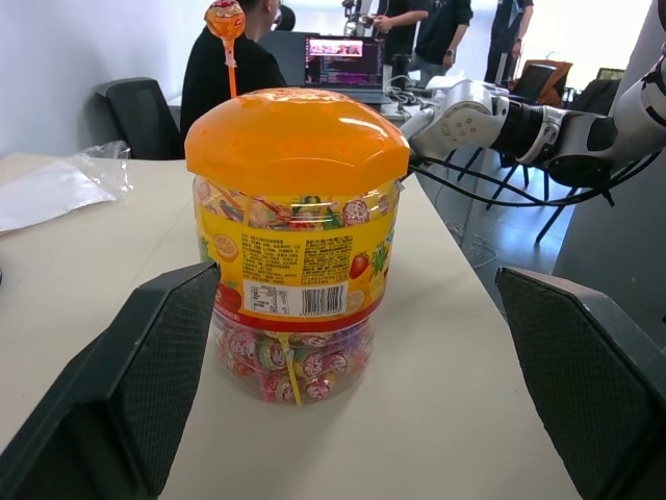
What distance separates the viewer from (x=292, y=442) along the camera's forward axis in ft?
0.887

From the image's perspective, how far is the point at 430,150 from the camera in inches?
17.30

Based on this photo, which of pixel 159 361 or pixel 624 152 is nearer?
pixel 159 361

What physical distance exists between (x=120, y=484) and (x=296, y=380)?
0.229m

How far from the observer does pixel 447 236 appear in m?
0.527

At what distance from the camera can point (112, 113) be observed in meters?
1.092

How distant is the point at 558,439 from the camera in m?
0.076

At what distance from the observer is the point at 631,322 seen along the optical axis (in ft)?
0.218

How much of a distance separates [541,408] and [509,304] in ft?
0.083

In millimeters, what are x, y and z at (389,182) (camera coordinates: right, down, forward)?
(33, -40, 237)

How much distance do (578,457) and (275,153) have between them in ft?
0.596

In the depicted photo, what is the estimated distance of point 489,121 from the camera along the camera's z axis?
406 millimetres

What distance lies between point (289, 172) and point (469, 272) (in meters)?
0.308

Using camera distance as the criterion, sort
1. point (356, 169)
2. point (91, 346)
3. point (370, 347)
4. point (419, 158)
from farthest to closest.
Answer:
point (419, 158) → point (370, 347) → point (356, 169) → point (91, 346)

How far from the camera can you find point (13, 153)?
2.500 feet

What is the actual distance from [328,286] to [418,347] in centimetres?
14.9

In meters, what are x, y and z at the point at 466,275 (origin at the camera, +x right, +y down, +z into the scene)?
(0.147, 0.027, 0.449)

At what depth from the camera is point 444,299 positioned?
41.1 centimetres

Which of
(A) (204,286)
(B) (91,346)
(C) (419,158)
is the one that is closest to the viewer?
(B) (91,346)

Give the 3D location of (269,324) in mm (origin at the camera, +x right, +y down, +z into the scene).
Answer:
(-40, 46, 254)

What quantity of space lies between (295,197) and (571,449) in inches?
6.61

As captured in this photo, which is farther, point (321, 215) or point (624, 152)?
point (624, 152)

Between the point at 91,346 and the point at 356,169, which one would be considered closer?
the point at 91,346
